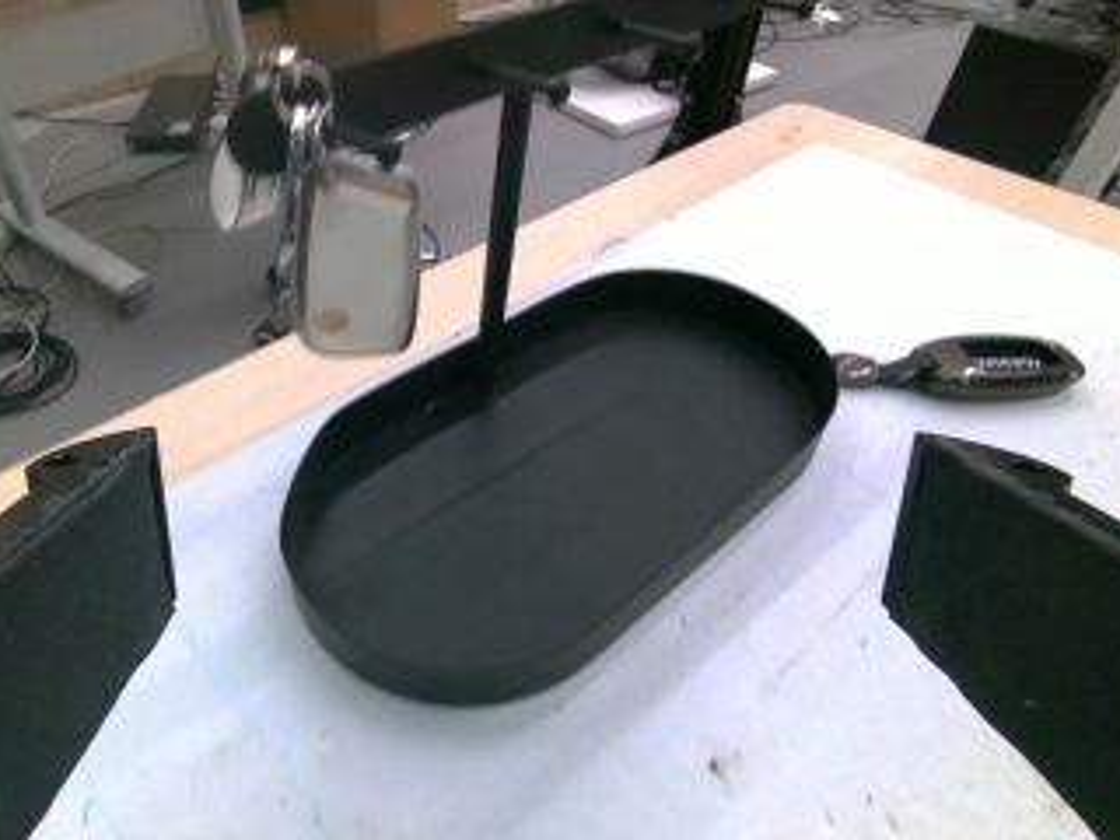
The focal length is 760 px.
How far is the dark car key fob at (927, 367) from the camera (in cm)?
39.4
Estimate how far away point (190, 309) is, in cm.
149.7
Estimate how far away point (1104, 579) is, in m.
0.068
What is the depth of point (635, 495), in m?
0.356
